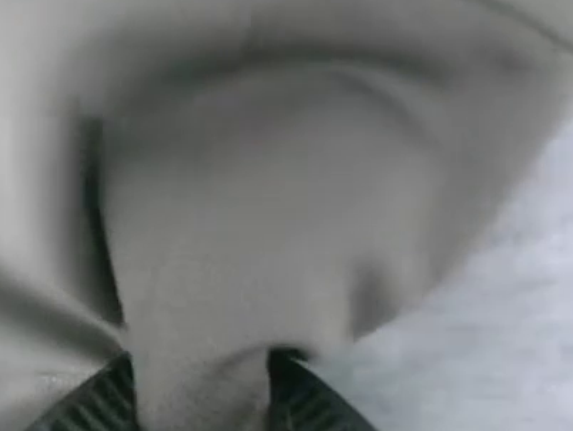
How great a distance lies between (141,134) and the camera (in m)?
0.115

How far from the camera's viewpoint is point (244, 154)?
114mm

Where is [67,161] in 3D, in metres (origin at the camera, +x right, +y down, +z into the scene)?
(-0.040, -0.010, 0.116)

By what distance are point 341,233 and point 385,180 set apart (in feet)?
0.040

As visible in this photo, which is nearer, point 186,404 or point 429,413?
point 186,404

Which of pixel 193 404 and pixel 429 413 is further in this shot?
pixel 429 413

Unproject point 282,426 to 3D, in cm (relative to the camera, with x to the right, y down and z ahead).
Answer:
(-0.1, 3.5, 10.4)

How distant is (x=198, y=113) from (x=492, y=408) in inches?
3.32

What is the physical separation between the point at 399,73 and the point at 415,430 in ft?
0.241

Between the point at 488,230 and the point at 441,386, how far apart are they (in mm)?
35

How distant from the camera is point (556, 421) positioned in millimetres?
134

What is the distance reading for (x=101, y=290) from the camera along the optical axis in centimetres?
12.3

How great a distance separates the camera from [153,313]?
0.117 m

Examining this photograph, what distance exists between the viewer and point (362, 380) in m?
0.131

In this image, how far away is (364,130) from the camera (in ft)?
0.370

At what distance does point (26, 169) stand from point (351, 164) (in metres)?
0.058

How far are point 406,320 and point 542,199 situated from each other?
3.4 centimetres

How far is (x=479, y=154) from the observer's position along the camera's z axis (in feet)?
0.379

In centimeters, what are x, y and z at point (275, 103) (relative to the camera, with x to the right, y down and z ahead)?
(-0.2, -1.9, 11.2)

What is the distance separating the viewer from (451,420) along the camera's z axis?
13.4 cm
